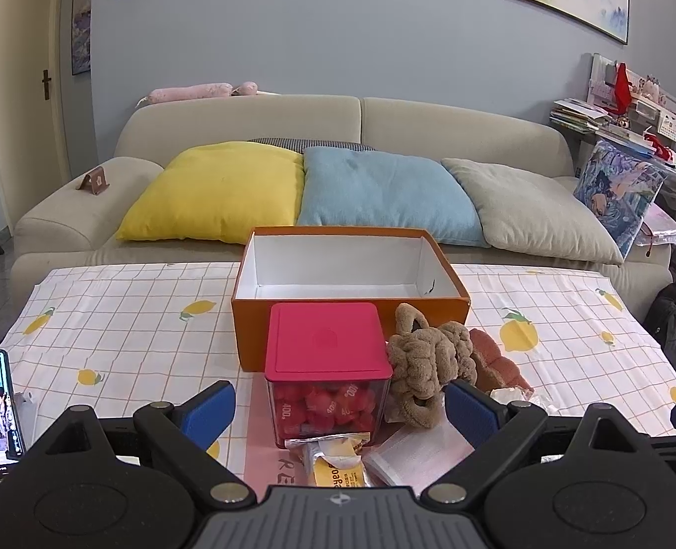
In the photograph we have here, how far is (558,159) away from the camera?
1.387 meters

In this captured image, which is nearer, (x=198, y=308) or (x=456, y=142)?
(x=198, y=308)

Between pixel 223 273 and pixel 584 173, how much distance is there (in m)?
1.181

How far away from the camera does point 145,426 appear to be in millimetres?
79

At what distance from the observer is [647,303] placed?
87.9cm

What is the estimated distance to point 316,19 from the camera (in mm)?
1258

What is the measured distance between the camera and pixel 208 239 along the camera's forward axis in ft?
2.488

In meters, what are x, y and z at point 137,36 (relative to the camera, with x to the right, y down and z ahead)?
(-0.875, -1.065, 1.205)

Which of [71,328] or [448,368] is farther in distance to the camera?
[71,328]

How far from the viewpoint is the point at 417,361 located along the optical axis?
1.083 feet

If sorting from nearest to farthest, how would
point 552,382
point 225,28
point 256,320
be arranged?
point 256,320, point 552,382, point 225,28

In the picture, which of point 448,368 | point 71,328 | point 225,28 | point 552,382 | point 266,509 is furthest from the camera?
point 225,28

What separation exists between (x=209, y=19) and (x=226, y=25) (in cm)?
8.1

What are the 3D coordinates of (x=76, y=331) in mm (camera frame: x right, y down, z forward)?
(-445, 89, 510)

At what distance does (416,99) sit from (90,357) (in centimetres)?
150.0

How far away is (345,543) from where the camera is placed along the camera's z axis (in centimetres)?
4.6

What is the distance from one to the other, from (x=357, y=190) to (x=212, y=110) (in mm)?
855

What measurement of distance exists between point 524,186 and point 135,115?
1450 millimetres

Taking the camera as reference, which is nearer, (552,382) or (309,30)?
(552,382)

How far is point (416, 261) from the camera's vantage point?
647 mm

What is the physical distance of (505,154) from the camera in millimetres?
1370

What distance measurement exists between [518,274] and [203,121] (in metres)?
1.222

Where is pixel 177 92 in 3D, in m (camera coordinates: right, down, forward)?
(-0.671, -0.777, 1.326)
